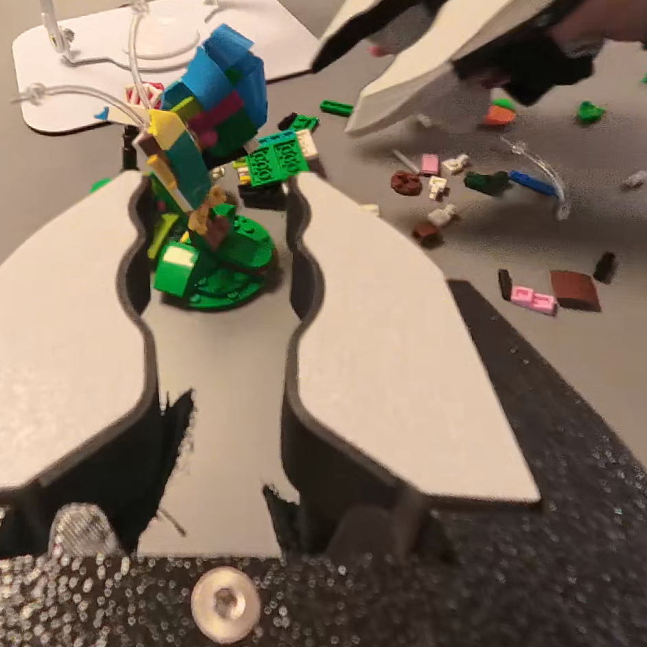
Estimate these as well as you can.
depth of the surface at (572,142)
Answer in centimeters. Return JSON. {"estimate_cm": 34.7}
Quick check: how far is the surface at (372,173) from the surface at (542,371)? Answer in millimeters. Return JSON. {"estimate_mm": 254}
